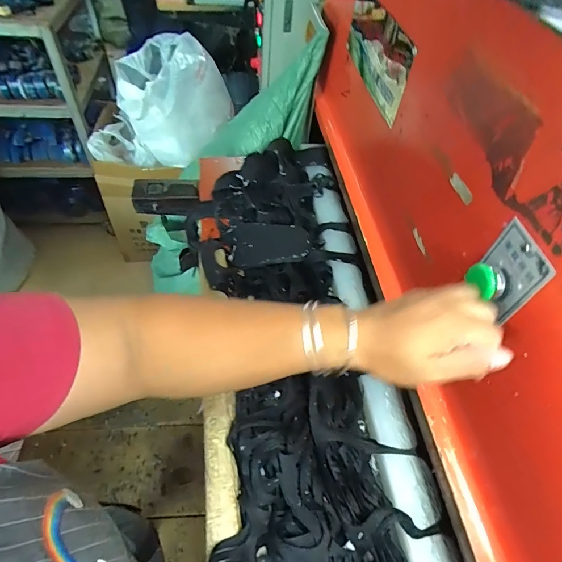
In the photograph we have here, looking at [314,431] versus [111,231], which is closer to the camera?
[314,431]

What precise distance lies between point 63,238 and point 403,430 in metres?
1.817

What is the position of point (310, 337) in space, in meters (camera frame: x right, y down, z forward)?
(0.025, 0.048, 0.309)

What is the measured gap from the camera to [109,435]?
4.065 ft

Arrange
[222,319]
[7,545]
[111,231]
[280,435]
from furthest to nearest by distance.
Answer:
[111,231]
[280,435]
[222,319]
[7,545]

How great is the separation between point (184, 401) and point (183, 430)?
4.14 inches

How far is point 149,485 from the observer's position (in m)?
1.178

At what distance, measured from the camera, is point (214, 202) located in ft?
2.265

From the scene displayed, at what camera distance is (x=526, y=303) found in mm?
300

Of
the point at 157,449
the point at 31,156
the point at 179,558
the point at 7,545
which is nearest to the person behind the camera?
the point at 7,545

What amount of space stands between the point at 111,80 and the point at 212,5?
0.923 metres

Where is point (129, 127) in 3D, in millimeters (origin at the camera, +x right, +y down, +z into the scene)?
(-547, -554, 1323)

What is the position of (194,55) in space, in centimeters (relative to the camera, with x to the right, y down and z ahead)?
(-29.8, -78.2, 127.2)

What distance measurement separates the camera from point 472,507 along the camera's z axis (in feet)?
1.181

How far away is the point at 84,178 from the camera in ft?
4.918

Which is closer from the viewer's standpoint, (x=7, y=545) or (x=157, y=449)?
(x=7, y=545)

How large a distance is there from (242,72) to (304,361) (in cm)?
273.0

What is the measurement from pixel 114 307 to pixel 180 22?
4.798 feet

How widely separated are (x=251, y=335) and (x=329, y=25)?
72.1 cm

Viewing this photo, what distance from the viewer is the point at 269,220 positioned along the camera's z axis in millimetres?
668

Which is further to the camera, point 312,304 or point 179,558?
point 179,558

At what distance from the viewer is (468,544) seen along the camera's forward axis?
13.97 inches

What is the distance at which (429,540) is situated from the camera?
1.322ft
